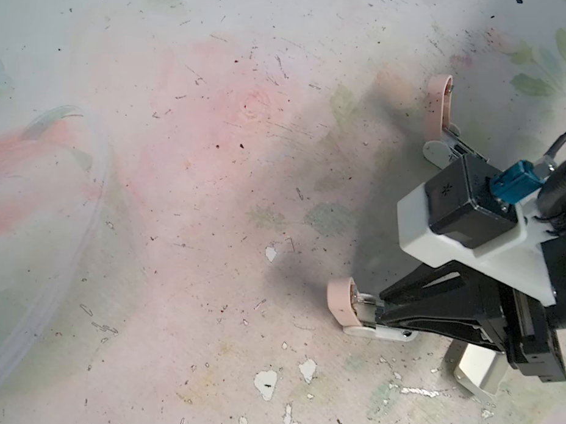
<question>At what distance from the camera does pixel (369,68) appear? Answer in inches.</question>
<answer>17.9 in</answer>
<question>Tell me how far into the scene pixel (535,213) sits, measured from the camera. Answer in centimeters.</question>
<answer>20.4 cm</answer>
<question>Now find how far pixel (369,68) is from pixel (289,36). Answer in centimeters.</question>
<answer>8.9 cm</answer>
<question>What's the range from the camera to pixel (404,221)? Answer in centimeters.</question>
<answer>22.0 cm</answer>
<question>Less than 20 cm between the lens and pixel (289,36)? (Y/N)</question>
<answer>N</answer>
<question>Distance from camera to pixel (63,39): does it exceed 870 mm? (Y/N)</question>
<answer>N</answer>
